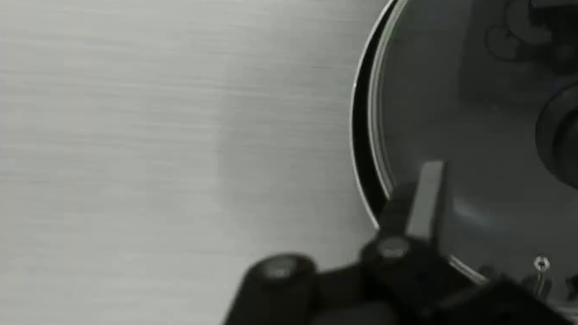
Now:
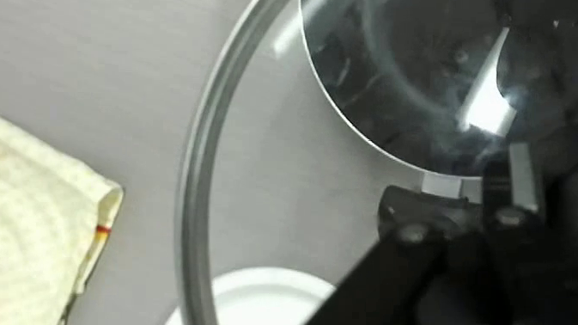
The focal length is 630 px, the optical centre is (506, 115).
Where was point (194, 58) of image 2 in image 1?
[203, 247]
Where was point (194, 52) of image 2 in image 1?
[201, 242]
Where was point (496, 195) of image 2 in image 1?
on the gripper
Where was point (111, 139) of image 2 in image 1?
out of view
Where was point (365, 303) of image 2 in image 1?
on the gripper
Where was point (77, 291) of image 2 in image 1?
out of view
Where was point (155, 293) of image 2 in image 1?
out of view
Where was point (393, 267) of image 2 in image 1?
on the gripper
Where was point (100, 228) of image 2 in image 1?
out of view
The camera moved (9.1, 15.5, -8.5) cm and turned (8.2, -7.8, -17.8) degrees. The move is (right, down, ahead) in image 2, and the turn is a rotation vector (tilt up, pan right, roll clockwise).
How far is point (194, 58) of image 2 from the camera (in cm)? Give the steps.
Same point in image 1: (203, 247)
Lens distortion: small
With the camera's turn undone = (203, 247) rotated by (-8.2, 7.8, 17.8) degrees = (256, 248)
Shift in y = 248 - 58 = 190 px
Pixels from centre = 248 - 115 = 133 px
Depth = (focal length × move down - pixels from centre × move ahead) / shift = (630 × 15.5 - 133 × (-8.5)) / 190 = (9765 - (-1130.5)) / 190 = 10895.5 / 190 = 57.3 cm
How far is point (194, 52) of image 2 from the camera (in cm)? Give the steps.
Same point in image 1: (201, 242)
Lens distortion: small
With the camera's turn undone = (201, 242) rotated by (-8.2, 7.8, 17.8) degrees = (256, 242)
Shift in y = 242 - 52 = 190 px
Pixels from centre = 242 - 115 = 127 px
Depth = (focal length × move down - pixels from centre × move ahead) / shift = (630 × 15.5 - 127 × (-8.5)) / 190 = (9765 - (-1079.5)) / 190 = 10844.5 / 190 = 57.1 cm
